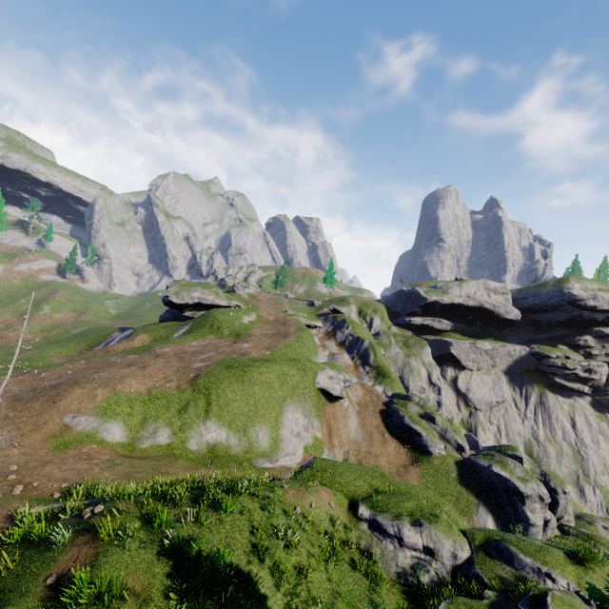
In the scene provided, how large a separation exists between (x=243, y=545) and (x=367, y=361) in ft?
111

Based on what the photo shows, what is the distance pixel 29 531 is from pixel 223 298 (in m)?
44.6

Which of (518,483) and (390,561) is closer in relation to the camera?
(390,561)

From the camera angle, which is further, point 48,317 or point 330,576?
point 48,317

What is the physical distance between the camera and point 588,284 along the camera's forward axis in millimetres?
59812

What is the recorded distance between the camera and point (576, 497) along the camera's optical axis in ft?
160

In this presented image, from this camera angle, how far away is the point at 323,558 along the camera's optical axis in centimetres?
1184

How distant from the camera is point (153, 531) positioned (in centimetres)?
995

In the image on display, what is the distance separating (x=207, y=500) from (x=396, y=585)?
363 inches

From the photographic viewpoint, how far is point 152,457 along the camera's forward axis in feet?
65.1

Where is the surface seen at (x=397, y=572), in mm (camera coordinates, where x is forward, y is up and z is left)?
(13758, -12103, -4192)

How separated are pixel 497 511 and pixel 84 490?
28956 mm

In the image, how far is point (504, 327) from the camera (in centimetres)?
6431

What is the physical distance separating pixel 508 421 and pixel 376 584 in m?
55.5

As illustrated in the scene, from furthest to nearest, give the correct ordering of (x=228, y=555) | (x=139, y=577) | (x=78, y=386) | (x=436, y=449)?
(x=436, y=449) → (x=78, y=386) → (x=228, y=555) → (x=139, y=577)

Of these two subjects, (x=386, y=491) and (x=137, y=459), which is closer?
(x=386, y=491)

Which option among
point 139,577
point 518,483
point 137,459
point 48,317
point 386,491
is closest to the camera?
point 139,577

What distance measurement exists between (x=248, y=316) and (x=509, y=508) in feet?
123

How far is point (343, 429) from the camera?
29547mm

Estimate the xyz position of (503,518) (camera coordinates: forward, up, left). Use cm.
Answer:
(2412, -1693, -1579)

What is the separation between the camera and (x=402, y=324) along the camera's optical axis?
6469 cm

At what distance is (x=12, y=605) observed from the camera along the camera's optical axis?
323 inches

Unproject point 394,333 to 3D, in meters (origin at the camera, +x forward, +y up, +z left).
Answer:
(60.81, -5.80, -17.96)
